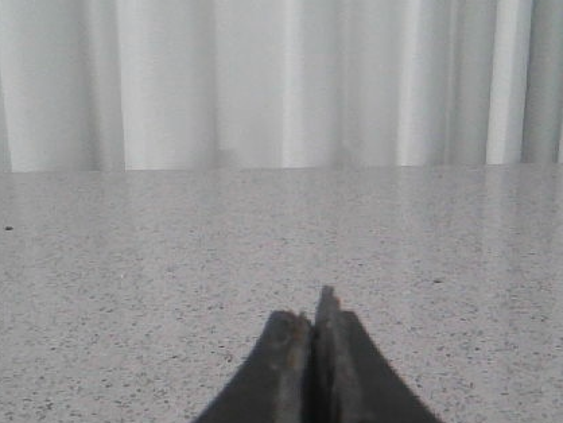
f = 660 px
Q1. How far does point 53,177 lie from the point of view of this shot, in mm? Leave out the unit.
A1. 754

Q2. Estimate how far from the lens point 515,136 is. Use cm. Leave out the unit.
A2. 74.9

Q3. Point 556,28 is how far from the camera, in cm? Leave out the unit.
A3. 73.1

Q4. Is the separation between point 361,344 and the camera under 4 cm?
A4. No

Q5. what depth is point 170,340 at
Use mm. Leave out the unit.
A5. 367

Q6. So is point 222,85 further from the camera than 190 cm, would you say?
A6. No

